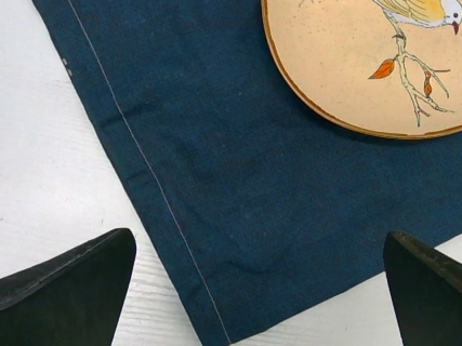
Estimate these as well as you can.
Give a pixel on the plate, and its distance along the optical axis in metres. (398, 21), 0.303 m
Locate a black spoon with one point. not in frame
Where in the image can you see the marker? not in view
